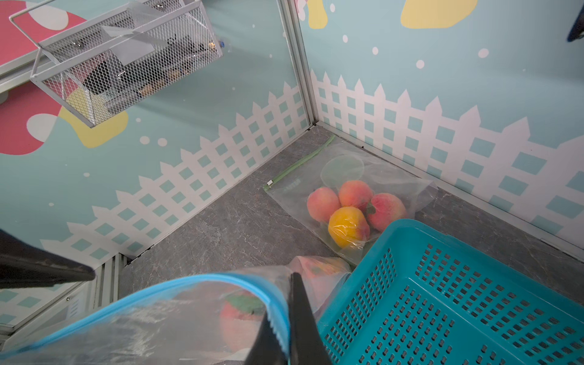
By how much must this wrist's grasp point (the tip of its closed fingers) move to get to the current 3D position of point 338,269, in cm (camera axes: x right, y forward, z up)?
(8.9, 27.0, -10.5)

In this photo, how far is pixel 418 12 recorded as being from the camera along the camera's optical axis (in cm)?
33.3

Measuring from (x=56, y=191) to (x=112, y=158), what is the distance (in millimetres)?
124

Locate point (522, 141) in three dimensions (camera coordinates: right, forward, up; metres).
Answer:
(0.366, 0.318, 0.050)

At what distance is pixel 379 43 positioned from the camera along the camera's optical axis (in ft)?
1.353

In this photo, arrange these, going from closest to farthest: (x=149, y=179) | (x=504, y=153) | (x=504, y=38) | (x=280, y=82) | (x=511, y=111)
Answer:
(x=504, y=38) → (x=511, y=111) → (x=504, y=153) → (x=149, y=179) → (x=280, y=82)

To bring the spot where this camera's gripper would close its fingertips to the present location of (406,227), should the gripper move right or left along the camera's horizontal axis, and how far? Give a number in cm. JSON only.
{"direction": "right", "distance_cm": 17.4}

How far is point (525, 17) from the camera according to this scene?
251mm

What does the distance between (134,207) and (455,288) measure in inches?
27.99

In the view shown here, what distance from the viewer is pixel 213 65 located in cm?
51.2

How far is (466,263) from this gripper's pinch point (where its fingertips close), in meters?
0.283

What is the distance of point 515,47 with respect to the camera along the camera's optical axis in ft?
0.888

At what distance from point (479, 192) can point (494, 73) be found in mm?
222

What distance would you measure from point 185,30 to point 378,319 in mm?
530

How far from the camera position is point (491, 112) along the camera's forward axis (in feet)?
1.077

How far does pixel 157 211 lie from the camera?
60.0cm

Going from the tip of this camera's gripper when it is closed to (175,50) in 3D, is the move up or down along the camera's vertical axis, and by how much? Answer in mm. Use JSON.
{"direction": "up", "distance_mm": 246}

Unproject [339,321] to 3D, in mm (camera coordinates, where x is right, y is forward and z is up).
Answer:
(69, 268, -177)

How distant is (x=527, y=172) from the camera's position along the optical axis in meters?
0.334

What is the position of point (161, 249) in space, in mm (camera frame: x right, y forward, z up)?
(-340, 552, -184)

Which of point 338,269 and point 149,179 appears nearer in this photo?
point 338,269

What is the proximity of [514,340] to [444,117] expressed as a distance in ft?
1.071

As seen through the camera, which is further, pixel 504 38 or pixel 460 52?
pixel 460 52

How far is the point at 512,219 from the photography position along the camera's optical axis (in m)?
0.372

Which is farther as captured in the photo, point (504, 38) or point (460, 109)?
point (460, 109)

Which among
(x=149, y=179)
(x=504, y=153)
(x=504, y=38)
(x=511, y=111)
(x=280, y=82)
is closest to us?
(x=504, y=38)

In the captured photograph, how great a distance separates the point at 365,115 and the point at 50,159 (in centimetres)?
72.1
